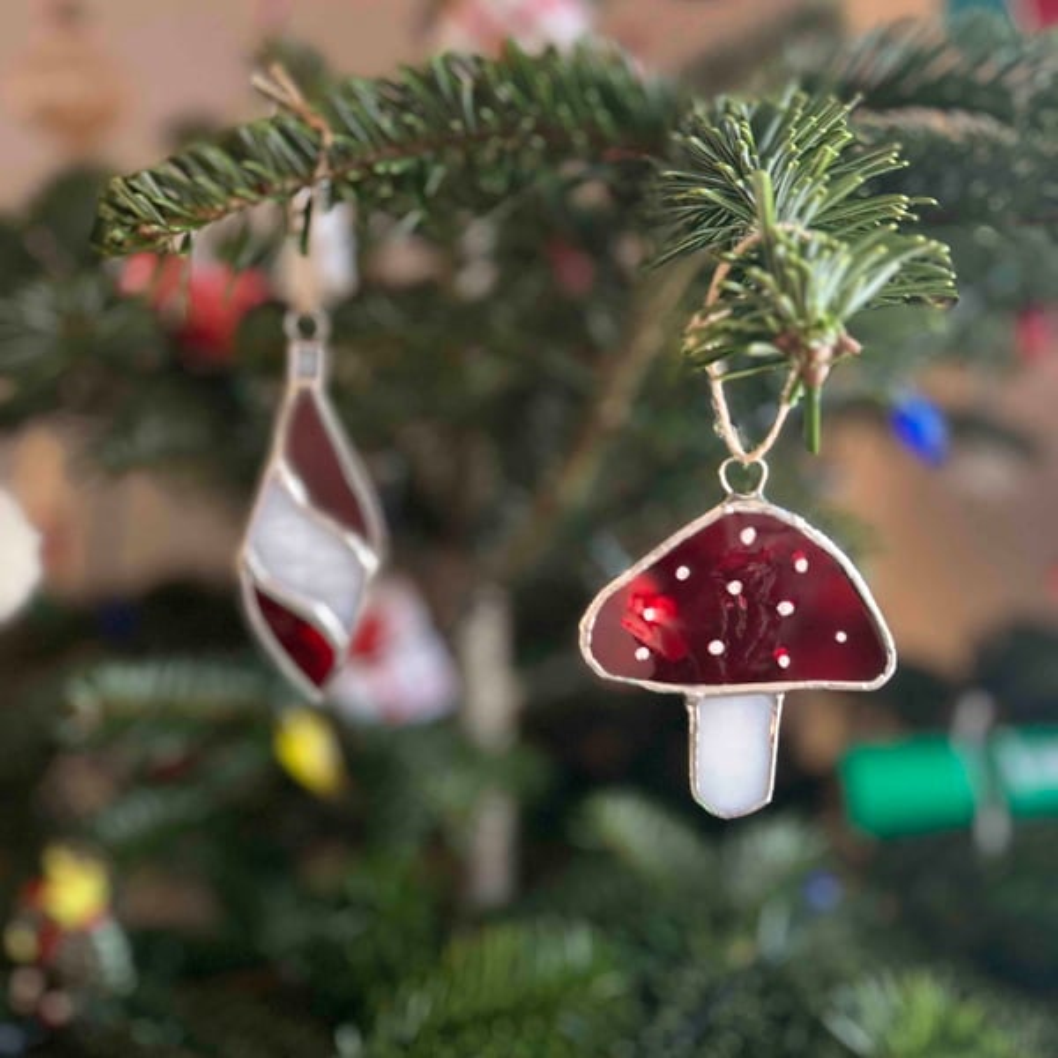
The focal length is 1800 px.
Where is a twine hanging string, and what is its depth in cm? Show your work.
Position in the image: (304, 203)
Endpoints: (283, 66), (318, 337)
Size in pixels = √((318 - 283)² + (337 - 66)²) = 273 px
True size ≈ 7.4 cm
Distance = focal length · true size / size in pixels = 1800 · 7.4 / 273 = 48.8 cm
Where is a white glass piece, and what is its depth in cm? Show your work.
Position in the image: (305, 554)
Endpoints: (260, 503), (357, 614)
Size in pixels = √((357 - 260)² + (614 - 503)²) = 147 px
True size ≈ 4.0 cm
Distance = focal length · true size / size in pixels = 1800 · 4.0 / 147 = 49.0 cm
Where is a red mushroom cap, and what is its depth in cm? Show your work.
Position in the image: (739, 612)
Endpoints: (584, 616), (877, 609)
Size in pixels = √((877 - 584)² + (616 - 609)²) = 293 px
True size ≈ 6.4 cm
Distance = focal length · true size / size in pixels = 1800 · 6.4 / 293 = 39.3 cm
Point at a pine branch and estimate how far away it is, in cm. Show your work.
Position in the image: (402, 141)
Endpoints: (101, 205), (667, 89)
Size in pixels = √((667 - 101)² + (205 - 89)²) = 578 px
True size ≈ 13.8 cm
Distance = focal length · true size / size in pixels = 1800 · 13.8 / 578 = 43.0 cm
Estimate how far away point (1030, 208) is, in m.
0.43
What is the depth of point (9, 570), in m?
0.47
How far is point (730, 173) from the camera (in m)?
0.36
